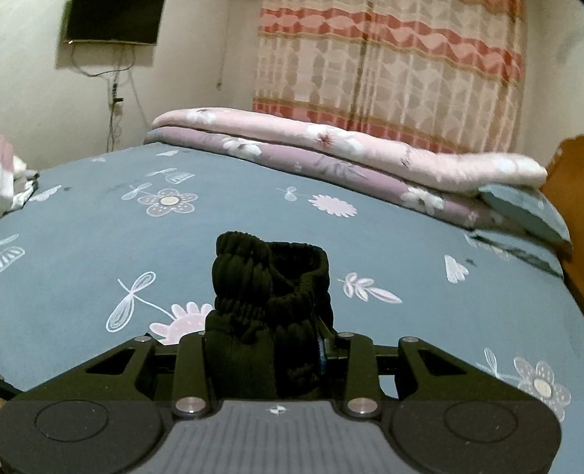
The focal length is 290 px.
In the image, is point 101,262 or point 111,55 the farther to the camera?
point 111,55

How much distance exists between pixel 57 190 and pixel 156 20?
1.50m

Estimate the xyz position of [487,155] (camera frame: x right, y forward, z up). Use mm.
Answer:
(714, 860, 307)

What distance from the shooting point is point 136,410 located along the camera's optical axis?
45 mm

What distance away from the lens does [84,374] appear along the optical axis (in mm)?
52

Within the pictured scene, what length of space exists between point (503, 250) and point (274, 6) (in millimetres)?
2657

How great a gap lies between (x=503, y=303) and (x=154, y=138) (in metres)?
1.60

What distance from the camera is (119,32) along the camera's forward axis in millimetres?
1199

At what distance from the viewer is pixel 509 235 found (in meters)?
0.80

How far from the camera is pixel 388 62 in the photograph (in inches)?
75.33

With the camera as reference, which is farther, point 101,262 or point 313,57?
point 313,57

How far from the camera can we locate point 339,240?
0.65m

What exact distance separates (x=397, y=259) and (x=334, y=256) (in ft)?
0.50

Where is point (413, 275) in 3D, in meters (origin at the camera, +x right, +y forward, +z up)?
(0.251, 0.563, -0.077)

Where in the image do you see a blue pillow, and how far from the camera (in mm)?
[522, 208], 731 mm

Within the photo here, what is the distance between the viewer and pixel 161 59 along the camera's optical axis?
1.67m

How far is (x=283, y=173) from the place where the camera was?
1.06 metres

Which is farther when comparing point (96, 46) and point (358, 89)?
point (358, 89)
